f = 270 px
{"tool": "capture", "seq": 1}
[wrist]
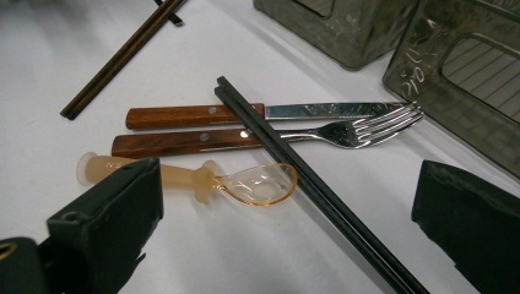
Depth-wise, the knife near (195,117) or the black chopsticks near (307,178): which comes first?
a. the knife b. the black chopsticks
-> b.
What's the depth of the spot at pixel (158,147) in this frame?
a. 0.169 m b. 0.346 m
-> a.
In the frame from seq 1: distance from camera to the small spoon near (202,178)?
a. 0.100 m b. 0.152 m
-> b.
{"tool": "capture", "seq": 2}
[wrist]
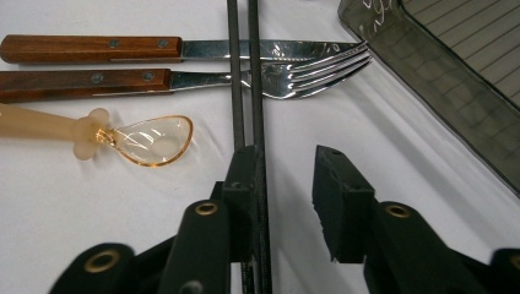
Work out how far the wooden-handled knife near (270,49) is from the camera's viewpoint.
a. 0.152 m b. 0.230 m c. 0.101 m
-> a.
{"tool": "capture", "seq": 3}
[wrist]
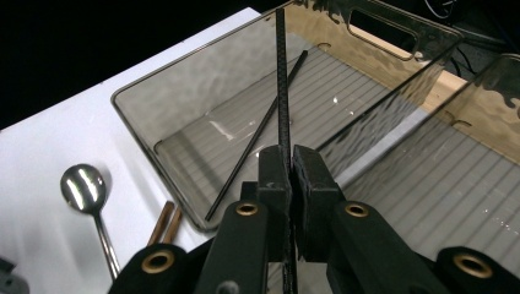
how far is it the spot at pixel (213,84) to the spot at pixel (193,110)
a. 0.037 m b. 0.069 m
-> a.
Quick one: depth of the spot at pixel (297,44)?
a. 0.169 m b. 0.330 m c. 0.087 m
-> b.
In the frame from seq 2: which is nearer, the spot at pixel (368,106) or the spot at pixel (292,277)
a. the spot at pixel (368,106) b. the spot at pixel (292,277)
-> b.
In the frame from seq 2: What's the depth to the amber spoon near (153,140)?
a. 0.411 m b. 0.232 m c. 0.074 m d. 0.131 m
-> d.
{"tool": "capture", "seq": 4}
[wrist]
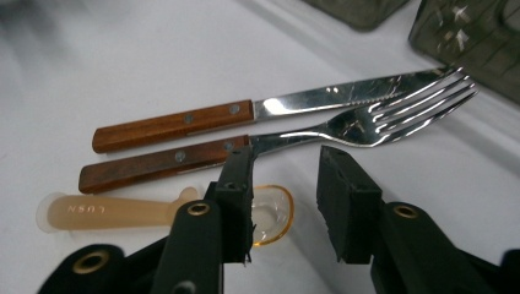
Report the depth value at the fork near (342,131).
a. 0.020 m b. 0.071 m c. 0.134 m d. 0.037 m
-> c.
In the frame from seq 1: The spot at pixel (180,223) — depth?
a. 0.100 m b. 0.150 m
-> b.
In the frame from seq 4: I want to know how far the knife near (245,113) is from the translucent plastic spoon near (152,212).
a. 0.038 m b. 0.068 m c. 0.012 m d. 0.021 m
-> b.
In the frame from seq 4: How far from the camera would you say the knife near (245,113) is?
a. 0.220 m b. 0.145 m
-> b.
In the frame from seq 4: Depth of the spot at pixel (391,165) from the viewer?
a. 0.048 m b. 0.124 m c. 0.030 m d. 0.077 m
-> b.
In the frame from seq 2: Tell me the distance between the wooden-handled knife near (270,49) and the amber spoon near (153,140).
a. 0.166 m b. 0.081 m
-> b.
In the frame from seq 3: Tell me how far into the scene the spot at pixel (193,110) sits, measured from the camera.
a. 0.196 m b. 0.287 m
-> b.
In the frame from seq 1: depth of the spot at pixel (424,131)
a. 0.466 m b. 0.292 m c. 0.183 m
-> c.
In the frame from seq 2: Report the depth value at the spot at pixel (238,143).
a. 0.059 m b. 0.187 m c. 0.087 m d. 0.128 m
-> d.
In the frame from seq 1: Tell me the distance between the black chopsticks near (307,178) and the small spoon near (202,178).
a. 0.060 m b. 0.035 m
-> a.
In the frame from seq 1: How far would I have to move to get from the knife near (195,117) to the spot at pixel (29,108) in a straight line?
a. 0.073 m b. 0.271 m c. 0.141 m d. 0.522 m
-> c.
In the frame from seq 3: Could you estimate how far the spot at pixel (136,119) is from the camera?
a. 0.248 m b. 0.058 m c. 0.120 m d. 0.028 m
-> a.
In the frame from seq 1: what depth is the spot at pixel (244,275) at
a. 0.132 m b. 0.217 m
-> a.
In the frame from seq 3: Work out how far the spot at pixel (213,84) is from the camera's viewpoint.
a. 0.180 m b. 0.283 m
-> b.
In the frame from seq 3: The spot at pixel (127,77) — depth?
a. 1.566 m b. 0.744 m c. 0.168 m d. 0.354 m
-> d.
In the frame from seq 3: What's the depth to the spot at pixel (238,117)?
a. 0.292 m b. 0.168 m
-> a.
